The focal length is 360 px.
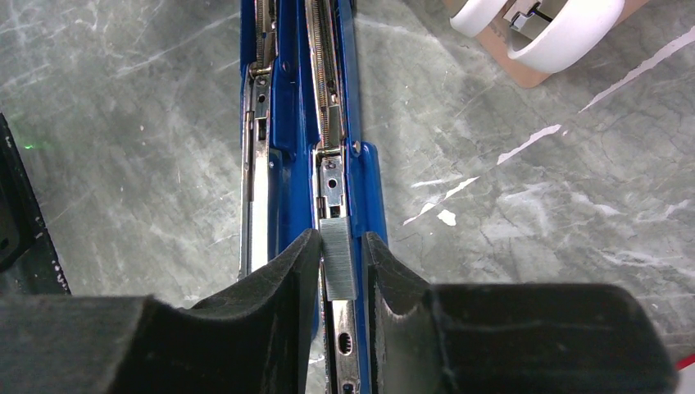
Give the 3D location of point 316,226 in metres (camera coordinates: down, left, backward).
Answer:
(0.014, 0.017, -0.161)

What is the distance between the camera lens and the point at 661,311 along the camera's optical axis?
14.1 cm

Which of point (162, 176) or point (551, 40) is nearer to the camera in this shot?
point (551, 40)

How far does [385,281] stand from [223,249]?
0.151 meters

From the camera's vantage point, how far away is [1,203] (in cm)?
26.8

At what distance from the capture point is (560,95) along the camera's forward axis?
0.157 metres

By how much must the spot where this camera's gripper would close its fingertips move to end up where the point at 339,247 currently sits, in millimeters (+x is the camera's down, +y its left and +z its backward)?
(4, 1, -7)

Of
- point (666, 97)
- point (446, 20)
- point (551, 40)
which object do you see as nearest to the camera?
point (551, 40)

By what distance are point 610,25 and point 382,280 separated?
9.0 centimetres

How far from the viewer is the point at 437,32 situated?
17.6cm

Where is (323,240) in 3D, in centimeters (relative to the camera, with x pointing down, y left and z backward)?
(2.0, 1.4, -15.9)

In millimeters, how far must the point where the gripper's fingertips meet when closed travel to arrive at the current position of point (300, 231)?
43

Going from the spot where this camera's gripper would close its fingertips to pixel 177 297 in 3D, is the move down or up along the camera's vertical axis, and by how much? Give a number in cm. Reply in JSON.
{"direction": "down", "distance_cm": 4.6}

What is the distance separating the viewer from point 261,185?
6.81 inches

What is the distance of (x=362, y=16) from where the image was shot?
0.190 meters

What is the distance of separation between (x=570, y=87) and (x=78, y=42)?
0.330 metres

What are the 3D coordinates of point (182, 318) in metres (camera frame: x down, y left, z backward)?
(0.014, 0.019, -0.040)

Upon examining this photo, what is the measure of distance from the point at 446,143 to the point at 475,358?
0.151 m

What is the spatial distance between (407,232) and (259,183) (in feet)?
0.253

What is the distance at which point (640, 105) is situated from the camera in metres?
0.147

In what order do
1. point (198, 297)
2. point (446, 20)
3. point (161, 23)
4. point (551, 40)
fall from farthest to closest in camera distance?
point (161, 23) → point (198, 297) → point (446, 20) → point (551, 40)

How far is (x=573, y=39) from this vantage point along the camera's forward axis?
95 mm

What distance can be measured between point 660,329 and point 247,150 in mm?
196

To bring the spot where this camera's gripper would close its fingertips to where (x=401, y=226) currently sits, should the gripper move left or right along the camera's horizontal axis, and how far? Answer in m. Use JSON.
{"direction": "right", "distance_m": 0.029}

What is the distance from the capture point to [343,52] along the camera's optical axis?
17.3 centimetres

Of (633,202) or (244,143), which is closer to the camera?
(633,202)

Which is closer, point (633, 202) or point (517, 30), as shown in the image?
point (517, 30)
